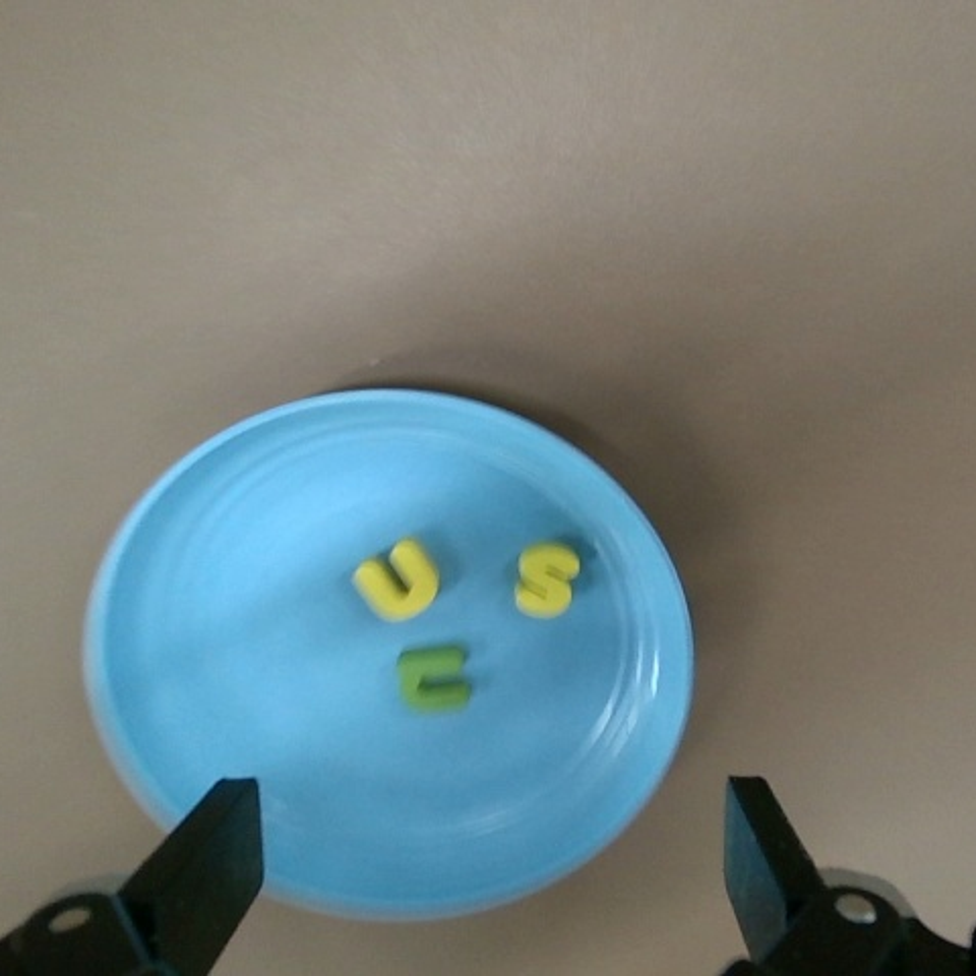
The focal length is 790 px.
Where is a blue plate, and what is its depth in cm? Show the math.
Pixel: (255, 509)
Edges: (141, 500), (644, 804)
Apparent span = sqrt((644 - 141)**2 + (804 - 500)**2) = 588 px
True span ~ 19.7 cm
Depth = focal length * true span / apparent span = 790 * 19.7 / 588 = 26.5 cm
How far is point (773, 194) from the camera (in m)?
0.245
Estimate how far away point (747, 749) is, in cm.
31.0
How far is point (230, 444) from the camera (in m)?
0.236
